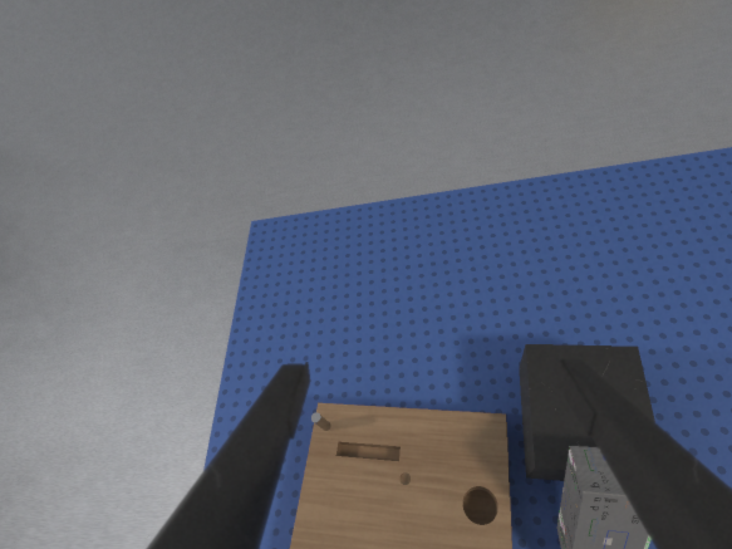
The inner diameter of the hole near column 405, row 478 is 0.8cm.
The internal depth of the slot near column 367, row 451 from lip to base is 1.1cm.
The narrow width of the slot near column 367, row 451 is 1.1cm.
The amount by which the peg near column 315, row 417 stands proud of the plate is 2.7cm.
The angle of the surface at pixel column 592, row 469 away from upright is 58 degrees.
